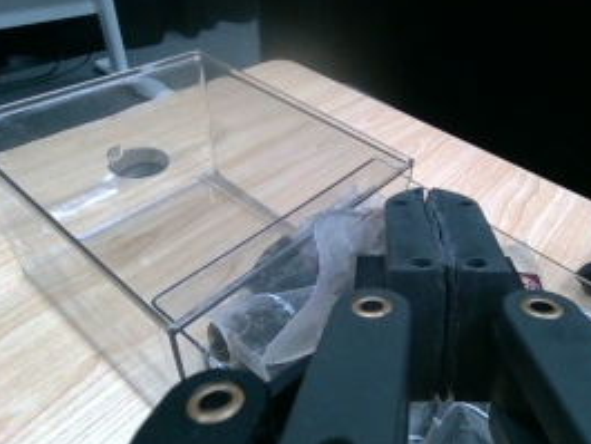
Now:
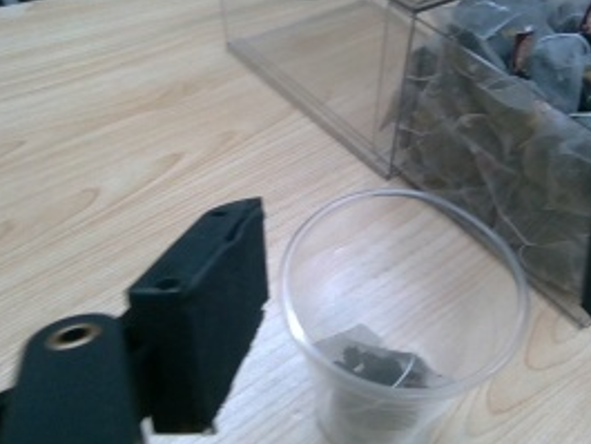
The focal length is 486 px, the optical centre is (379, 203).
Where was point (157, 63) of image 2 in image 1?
out of view
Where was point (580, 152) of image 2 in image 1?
out of view
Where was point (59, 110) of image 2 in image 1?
out of view
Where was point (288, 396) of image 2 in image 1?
out of view
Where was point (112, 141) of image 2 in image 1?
out of view
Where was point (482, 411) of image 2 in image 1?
out of view
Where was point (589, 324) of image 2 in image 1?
out of view
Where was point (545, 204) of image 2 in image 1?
out of view
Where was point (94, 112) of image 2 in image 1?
out of view
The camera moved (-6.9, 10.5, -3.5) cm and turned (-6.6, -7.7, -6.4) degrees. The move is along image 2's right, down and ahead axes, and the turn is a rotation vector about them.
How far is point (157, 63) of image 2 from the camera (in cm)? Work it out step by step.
Match in image 1: out of view, so can't triangulate
Depth by eye ≈ 35.4 cm
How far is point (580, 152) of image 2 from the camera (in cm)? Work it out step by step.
Match in image 1: out of view, so can't triangulate
Depth by eye ≈ 19.6 cm
